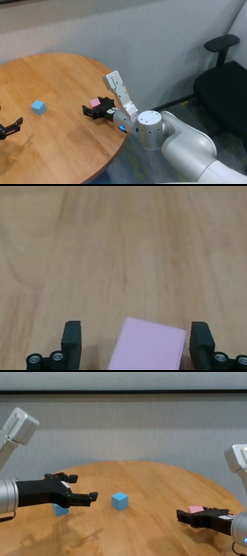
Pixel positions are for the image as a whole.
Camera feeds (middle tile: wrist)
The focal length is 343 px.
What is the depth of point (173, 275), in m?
0.224
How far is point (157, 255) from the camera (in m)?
0.237
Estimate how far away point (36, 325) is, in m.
0.207
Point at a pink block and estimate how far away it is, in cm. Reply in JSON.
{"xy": [147, 354], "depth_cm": 15.5}
